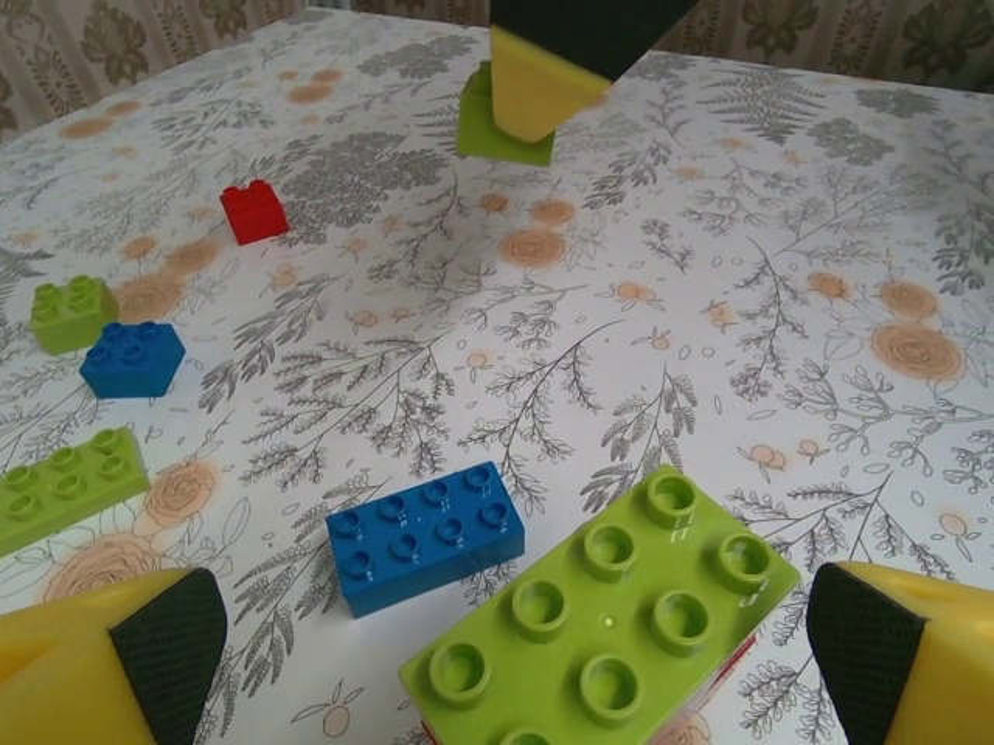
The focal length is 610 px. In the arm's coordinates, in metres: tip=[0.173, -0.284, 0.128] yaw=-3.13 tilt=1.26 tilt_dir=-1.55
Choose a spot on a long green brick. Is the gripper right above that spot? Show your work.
Long green brick: pixel (606, 621)
Going straight down, the gripper lands at: (515, 612)
Offset right in the image ~ 0.014 m
Offset up in the image ~ -0.001 m
Image right, in the arm's axes = (cos(yaw), sin(yaw)) = (cos(-3.13), sin(-3.13)) = (-1.000, -0.012)
Image up, in the arm's axes = (-sin(yaw), cos(yaw)) = (0.012, -1.000)
Move = offset right * image right + offset up * image up = 0.014 * (-1.000, -0.012) + (-0.001) * (0.012, -1.000) = (-0.014, 0.001) m
Target = tip + move = (0.173, -0.284) + (-0.014, 0.001) = (0.159, -0.283) m
Distance to move = sqrt((-0.014)**2 + 0.001**2) = 0.014 m
Lined up (within 0.02 m)? 0.014 < 0.02, so yes
